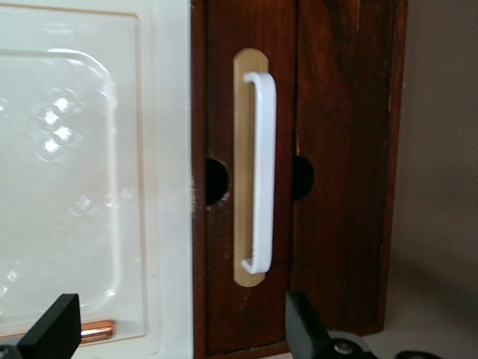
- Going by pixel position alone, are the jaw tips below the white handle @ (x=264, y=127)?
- Yes.
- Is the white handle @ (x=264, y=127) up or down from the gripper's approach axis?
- Move the gripper up.
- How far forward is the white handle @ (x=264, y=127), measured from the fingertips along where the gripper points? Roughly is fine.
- Approximately 12 centimeters.
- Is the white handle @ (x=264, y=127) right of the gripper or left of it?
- The answer is right.
